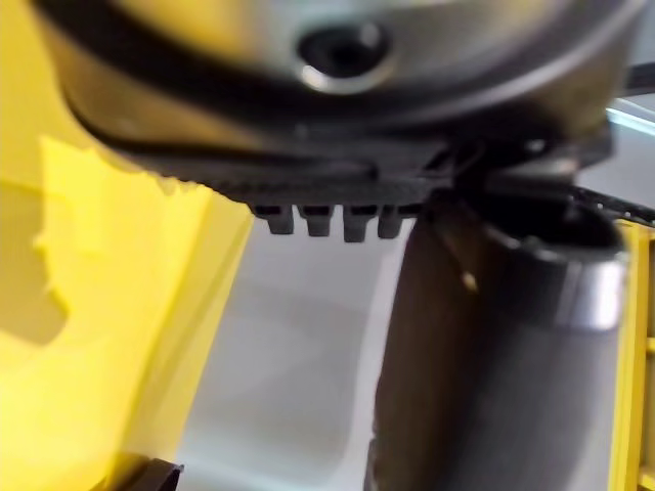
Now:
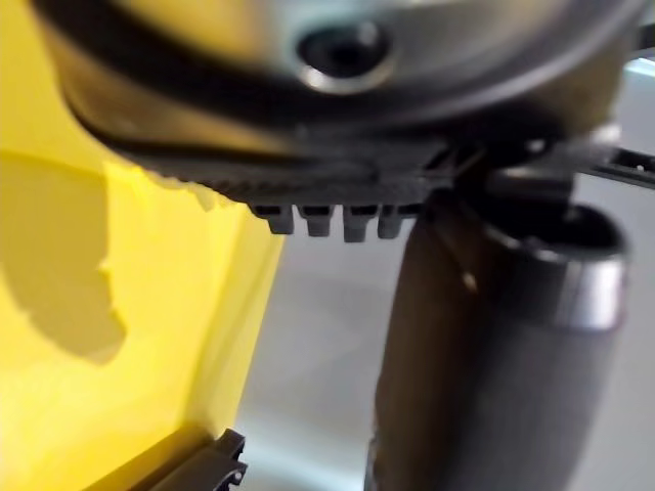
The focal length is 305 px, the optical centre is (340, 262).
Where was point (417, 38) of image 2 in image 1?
on the gripper
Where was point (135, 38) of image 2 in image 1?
on the gripper
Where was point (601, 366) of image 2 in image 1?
on the gripper
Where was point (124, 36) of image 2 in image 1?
on the gripper
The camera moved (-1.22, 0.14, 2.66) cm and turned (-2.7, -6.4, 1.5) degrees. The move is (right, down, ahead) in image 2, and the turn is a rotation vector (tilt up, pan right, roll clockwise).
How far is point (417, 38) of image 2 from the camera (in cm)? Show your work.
Match in image 1: it moves with the camera, so can't triangulate
Estimated depth ~ 4.0 cm
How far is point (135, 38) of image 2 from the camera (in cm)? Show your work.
Match in image 1: it moves with the camera, so can't triangulate
Estimated depth ~ 4.1 cm
